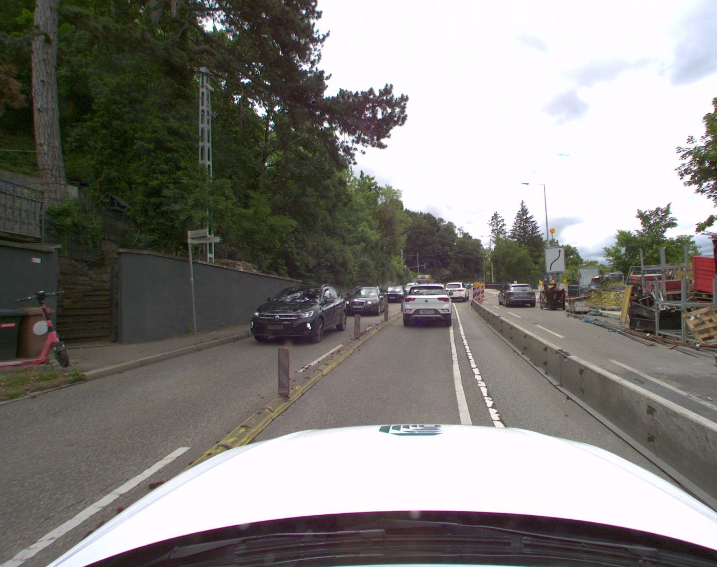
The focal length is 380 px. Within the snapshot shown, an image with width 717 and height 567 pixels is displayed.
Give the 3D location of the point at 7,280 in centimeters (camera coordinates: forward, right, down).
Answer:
(815, -663, -7)

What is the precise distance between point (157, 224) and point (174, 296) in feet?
8.27

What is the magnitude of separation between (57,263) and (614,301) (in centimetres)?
1840

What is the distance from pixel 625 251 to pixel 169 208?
73.8 feet

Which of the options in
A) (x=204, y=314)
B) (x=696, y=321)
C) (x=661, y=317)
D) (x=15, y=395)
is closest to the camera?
(x=15, y=395)

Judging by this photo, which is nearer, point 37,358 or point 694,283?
point 37,358

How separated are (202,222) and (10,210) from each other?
185 inches

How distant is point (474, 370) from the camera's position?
6.55m

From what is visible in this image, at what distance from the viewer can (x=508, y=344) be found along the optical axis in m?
9.00

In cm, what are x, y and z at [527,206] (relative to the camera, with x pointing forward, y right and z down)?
(7437, 3520, -1573)

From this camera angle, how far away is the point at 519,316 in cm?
1609

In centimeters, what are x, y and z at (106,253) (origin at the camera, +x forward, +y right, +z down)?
(1303, -783, -94)

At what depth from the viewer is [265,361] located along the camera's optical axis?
308 inches

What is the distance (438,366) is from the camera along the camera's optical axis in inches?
276

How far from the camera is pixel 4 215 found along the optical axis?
8.28 metres

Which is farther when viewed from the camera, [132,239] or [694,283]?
[132,239]

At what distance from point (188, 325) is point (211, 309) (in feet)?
4.63

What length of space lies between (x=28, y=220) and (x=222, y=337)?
4556 millimetres

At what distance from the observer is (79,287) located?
39.1 ft

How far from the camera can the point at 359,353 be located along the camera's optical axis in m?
8.56

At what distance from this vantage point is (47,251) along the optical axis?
874cm

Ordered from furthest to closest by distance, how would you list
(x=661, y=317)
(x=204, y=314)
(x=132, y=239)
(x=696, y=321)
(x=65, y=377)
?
(x=132, y=239)
(x=204, y=314)
(x=661, y=317)
(x=696, y=321)
(x=65, y=377)

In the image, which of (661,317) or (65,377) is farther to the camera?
(661,317)
